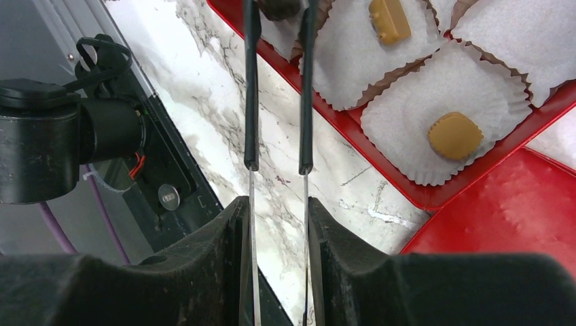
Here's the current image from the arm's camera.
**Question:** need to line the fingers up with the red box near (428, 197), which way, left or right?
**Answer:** right

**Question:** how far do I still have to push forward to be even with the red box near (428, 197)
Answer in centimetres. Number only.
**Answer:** 1.8

